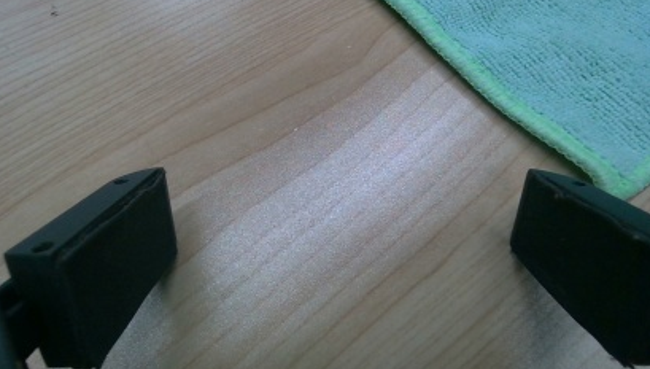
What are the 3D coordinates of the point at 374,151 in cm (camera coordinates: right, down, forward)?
(1.5, -1.0, 10.8)

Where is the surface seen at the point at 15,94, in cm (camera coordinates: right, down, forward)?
(-10.4, -3.0, 11.4)

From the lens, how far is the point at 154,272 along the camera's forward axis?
0.076 metres

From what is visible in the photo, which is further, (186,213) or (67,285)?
(186,213)

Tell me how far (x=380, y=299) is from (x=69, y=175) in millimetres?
99

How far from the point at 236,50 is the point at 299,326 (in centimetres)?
9.5

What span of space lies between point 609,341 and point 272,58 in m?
0.118

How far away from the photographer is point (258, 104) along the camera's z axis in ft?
0.375

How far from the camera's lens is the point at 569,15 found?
0.428ft

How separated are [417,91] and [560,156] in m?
0.050

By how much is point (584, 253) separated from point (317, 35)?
10.5 cm

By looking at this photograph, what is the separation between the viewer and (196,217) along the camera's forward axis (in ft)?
0.325

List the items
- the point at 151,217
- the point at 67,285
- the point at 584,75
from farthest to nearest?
the point at 584,75 > the point at 151,217 > the point at 67,285

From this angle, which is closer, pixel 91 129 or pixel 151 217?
pixel 151 217

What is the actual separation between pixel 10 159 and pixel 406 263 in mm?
124

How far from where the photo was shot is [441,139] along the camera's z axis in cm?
11.1

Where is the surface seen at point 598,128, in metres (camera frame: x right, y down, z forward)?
(0.089, -0.018, 0.112)

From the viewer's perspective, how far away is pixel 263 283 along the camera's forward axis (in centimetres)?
9.2

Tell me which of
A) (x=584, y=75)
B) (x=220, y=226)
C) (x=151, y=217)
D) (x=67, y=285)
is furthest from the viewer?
(x=584, y=75)

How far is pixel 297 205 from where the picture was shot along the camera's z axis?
10.1 centimetres

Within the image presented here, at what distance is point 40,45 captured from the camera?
122 millimetres

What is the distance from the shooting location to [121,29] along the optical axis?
0.126 metres

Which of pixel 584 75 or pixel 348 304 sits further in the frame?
pixel 584 75
